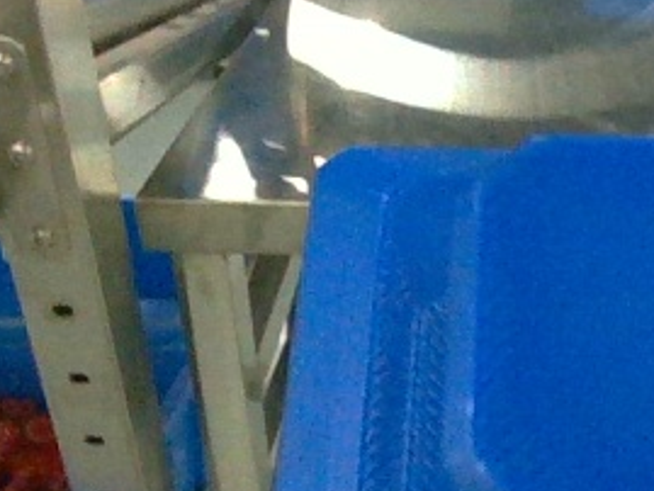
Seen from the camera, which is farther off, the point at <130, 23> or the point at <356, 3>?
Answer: The point at <356, 3>.
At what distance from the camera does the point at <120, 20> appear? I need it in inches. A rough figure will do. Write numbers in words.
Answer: Thirty inches.
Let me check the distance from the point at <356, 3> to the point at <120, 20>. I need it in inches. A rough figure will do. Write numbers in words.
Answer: Twelve inches.
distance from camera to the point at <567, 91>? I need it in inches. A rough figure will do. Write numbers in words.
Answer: Thirty-one inches.
